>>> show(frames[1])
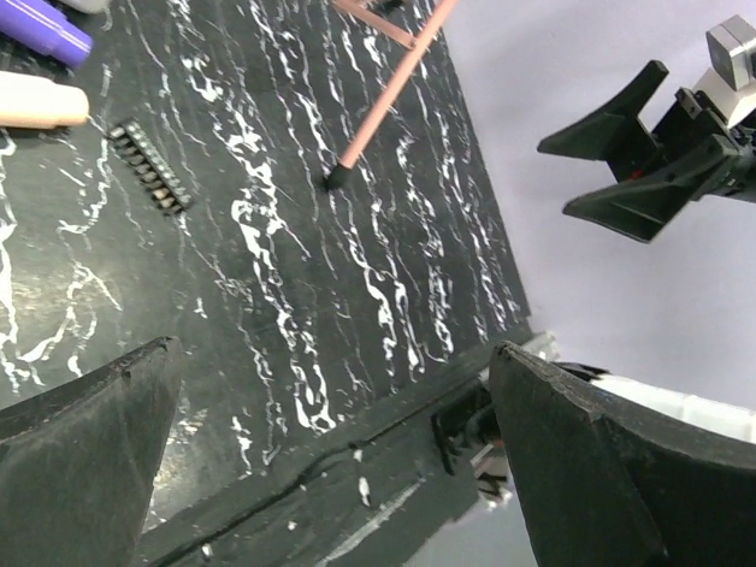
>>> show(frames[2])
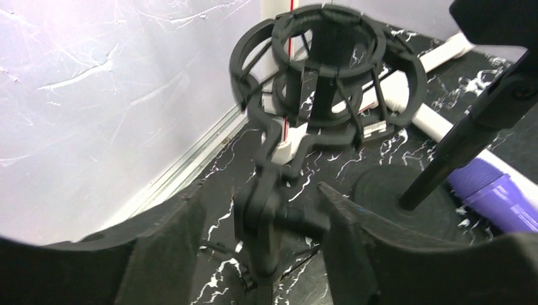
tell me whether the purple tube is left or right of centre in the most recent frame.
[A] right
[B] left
[A] right
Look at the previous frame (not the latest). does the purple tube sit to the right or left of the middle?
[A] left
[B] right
[A] left
